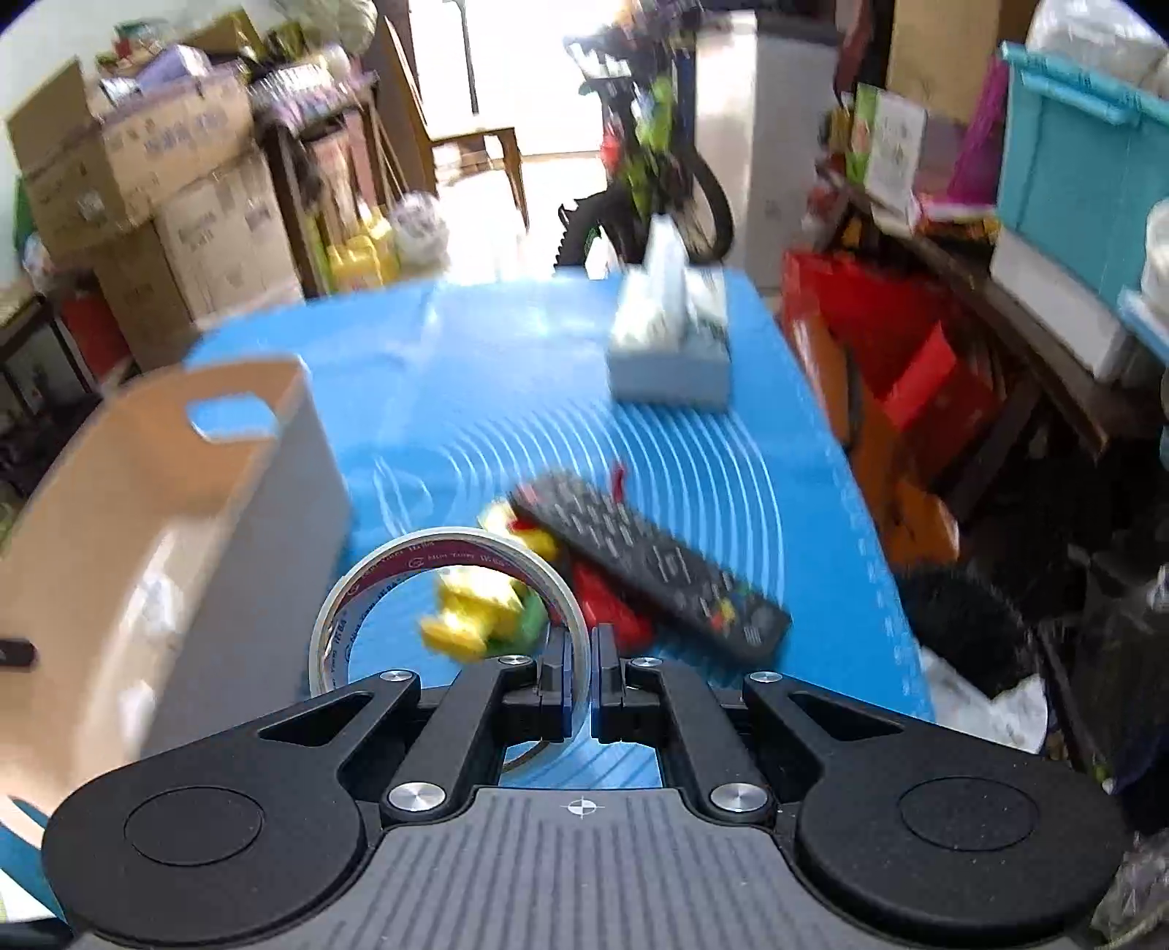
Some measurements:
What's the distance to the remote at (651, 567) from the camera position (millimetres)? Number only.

274

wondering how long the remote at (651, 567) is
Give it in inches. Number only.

6.3

